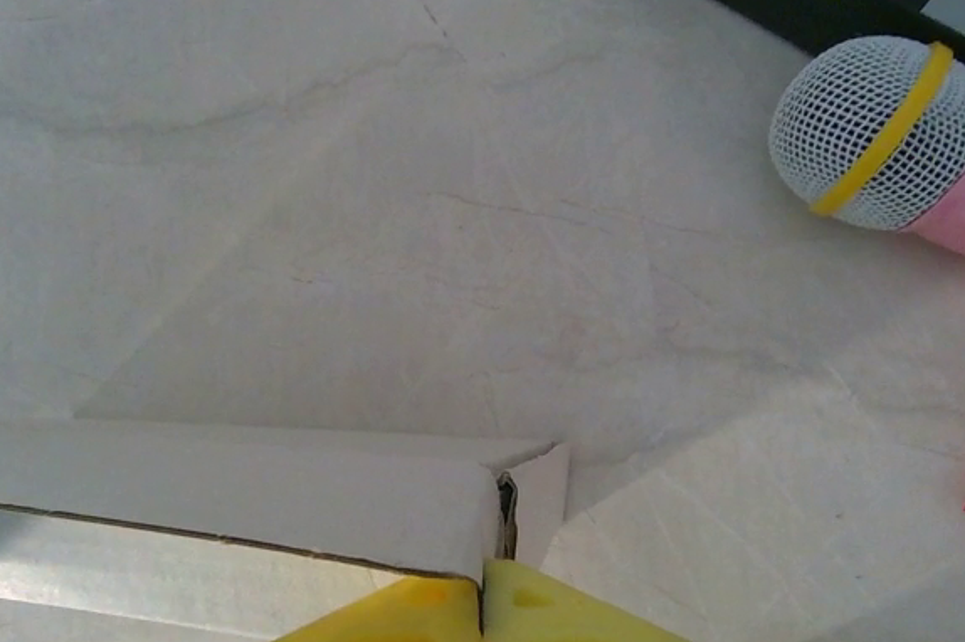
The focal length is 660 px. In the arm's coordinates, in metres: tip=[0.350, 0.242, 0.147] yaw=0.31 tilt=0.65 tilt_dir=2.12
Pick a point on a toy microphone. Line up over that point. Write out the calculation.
Toy microphone: pixel (873, 131)
Spot straight below the gripper: (545, 522)
Error right in the image ≈ 0.094 m
Error up in the image ≈ 0.105 m
Image right, in the arm's axes = (cos(yaw), sin(yaw)) = (cos(0.31), sin(0.31)) = (0.952, 0.305)
Image up, in the arm's axes = (-sin(yaw), cos(yaw)) = (-0.305, 0.952)
Move = error right · image right + error up · image up = 0.094 · (0.952, 0.305) + 0.105 · (-0.305, 0.952) = (0.057, 0.129) m
Target = tip + move = (0.350, 0.242) + (0.057, 0.129) = (0.407, 0.371) m
Length of the move = √(0.057² + 0.129²) = 0.141 m
Lined up before moving (within 0.02 m)? 0.141 ≥ 0.02, so no
